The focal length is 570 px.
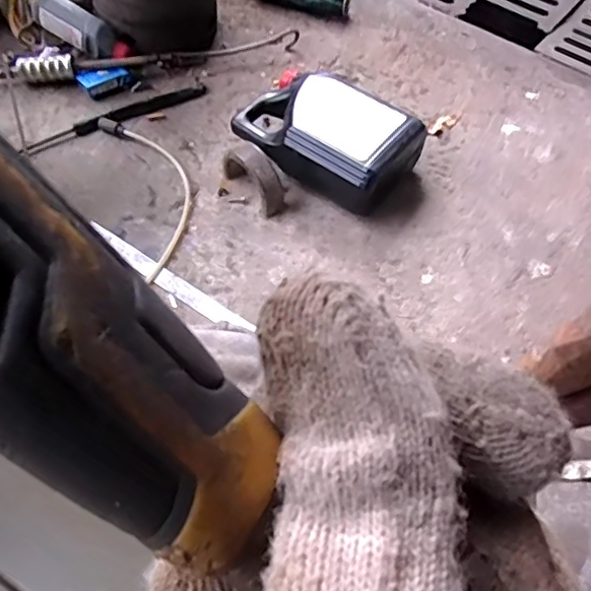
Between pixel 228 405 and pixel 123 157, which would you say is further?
pixel 123 157

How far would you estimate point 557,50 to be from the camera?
1.300 metres

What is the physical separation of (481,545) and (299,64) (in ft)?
4.032

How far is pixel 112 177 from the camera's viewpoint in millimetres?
1015

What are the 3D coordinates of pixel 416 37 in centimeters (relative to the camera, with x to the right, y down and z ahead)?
(27.1, -57.7, 127.6)

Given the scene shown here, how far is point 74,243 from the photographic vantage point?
7.0cm

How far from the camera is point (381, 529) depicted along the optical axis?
0.076m

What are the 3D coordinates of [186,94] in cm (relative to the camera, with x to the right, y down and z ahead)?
(-21.7, -39.8, 112.4)

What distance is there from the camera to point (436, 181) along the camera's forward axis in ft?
3.420

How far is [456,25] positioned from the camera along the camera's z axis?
1.309 meters

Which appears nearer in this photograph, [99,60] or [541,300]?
[541,300]

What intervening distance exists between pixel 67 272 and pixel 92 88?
1.176m

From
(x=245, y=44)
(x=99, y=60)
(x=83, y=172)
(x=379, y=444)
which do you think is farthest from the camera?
(x=245, y=44)

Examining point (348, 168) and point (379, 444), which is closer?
point (379, 444)

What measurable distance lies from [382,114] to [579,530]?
914mm

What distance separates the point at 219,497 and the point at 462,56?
4.408 feet

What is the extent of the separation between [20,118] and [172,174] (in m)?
0.328

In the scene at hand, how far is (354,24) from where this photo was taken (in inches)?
51.36

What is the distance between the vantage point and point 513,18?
135.1 centimetres

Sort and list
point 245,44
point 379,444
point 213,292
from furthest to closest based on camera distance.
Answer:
point 245,44
point 213,292
point 379,444

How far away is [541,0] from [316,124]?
2.486ft

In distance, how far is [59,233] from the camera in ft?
0.227

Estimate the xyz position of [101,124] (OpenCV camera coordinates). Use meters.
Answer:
(-0.359, -0.316, 1.045)
